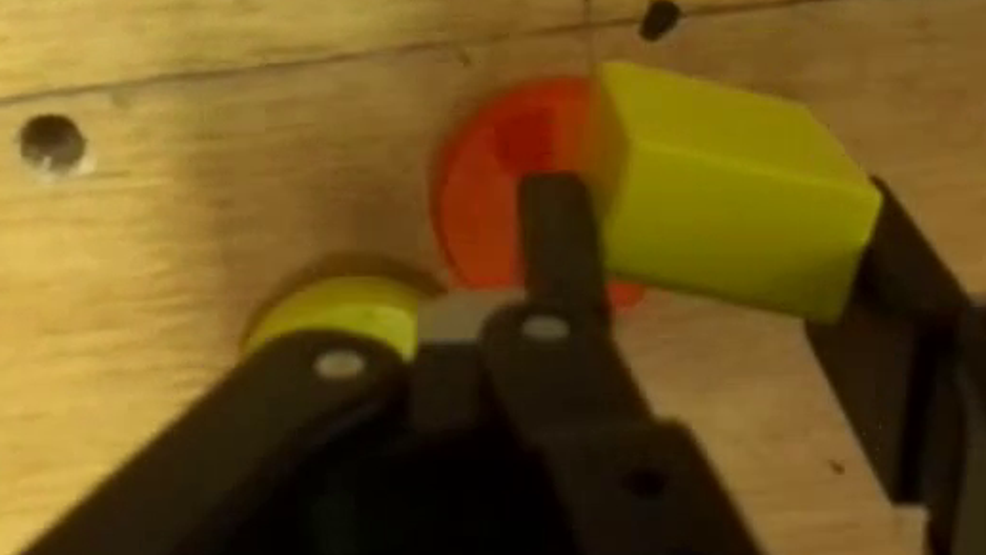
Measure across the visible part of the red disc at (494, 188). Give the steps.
True size ≈ 3.1 cm
Opposite edges: (452, 274), (550, 78)
Apparent size = √((550 - 452)² + (274 - 78)²) = 219 px
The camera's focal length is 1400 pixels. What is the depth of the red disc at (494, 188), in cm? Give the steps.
Depth = focal length · true size / apparent size = 1400 · 3.1 / 219 = 19.8 cm
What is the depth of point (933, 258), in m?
0.145
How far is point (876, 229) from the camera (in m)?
0.152
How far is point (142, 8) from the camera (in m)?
0.198
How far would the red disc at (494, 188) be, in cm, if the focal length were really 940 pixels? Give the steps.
Depth = focal length · true size / apparent size = 940 · 3.1 / 219 = 13.3 cm
